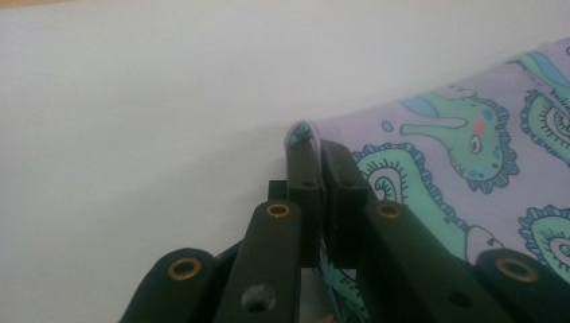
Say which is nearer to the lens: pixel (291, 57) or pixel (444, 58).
Pixel (291, 57)
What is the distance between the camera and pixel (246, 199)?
124 mm
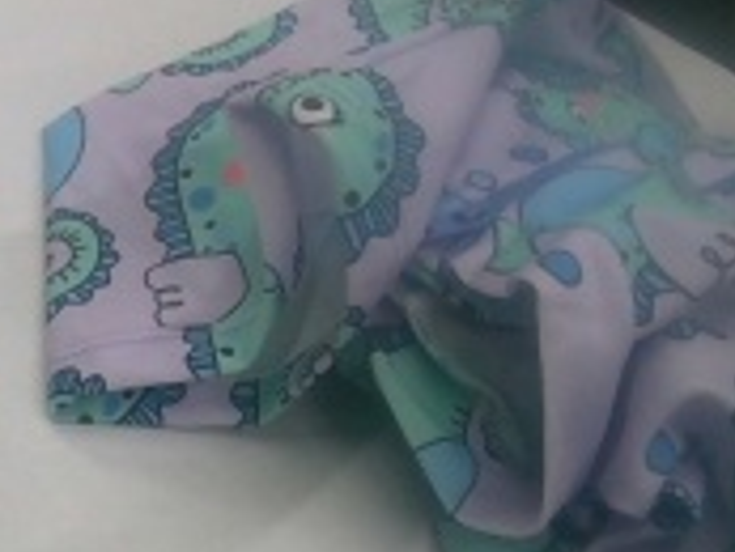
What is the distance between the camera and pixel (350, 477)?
194 mm
